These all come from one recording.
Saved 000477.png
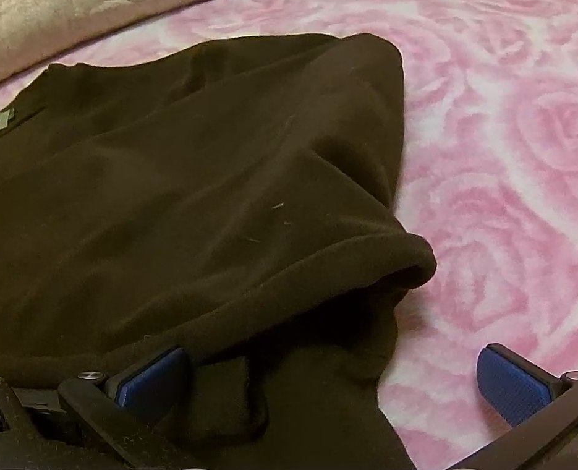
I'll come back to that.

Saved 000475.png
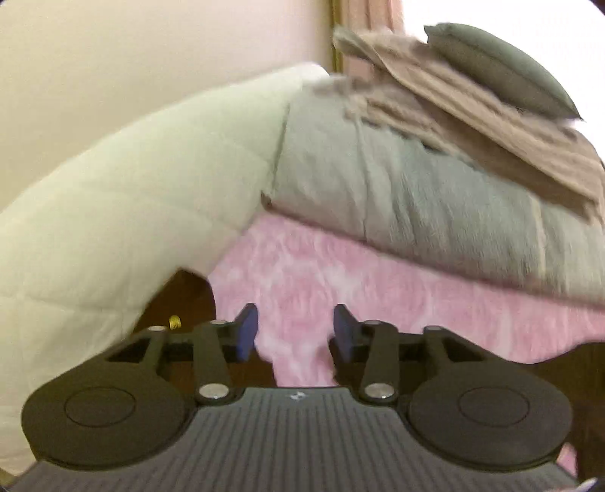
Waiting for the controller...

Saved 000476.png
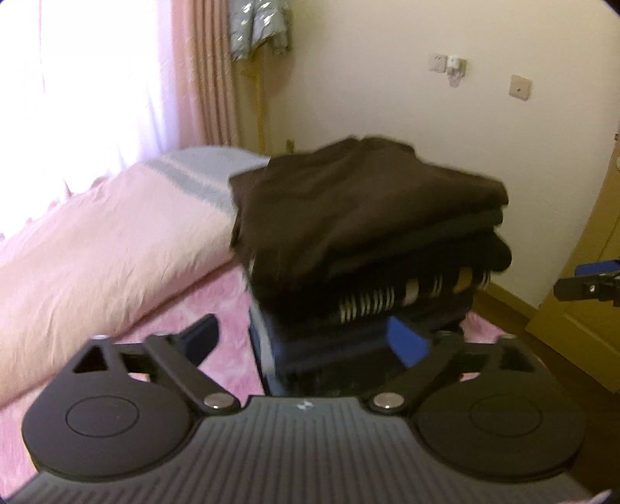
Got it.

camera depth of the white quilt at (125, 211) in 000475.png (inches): 13.4
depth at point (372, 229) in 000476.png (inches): 9.8
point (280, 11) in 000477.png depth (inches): 12.0
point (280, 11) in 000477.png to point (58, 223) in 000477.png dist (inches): 8.4
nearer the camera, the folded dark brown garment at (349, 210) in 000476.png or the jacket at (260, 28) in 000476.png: folded dark brown garment
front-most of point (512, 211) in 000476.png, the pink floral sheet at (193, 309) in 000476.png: pink floral sheet at (193, 309) in 000476.png
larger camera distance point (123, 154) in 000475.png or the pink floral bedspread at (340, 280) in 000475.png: pink floral bedspread at (340, 280) in 000475.png
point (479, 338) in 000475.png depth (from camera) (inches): 14.6
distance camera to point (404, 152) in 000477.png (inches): 8.1
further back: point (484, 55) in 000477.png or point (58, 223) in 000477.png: point (484, 55) in 000477.png
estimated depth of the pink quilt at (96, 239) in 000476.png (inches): 25.3
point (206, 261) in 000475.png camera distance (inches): 18.9
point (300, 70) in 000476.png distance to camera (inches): 63.5
